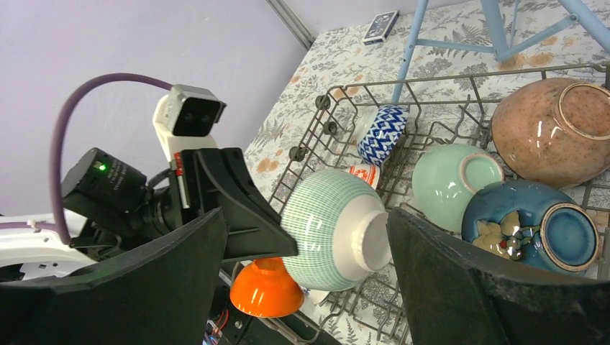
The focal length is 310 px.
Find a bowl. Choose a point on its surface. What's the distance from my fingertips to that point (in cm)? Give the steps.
Where the fingertips would meet: pixel (306, 214), depth ≈ 14.9 cm
Bowl: pixel (335, 215), depth ≈ 23.8 cm
Forward = object depth - fingertip depth = 23.8 - 14.9 = 8.9 cm
Right of the fingertips ≈ 2.2 cm
Down from the fingertips ≈ 1.2 cm
Total distance = √(forward² + right² + down²) = √(8.9² + 2.2² + 1.2²) = 9.2 cm
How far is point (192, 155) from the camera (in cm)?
26.9
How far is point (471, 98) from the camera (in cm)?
52.4
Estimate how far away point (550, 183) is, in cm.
34.1
